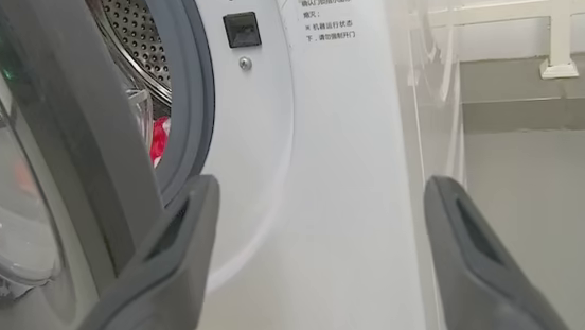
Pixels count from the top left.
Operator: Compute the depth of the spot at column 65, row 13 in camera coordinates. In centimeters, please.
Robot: 19.1
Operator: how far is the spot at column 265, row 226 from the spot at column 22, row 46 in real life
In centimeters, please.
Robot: 24.6
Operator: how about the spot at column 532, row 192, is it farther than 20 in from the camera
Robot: yes
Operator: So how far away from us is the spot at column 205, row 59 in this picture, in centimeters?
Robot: 36.0
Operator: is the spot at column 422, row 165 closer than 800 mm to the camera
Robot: yes
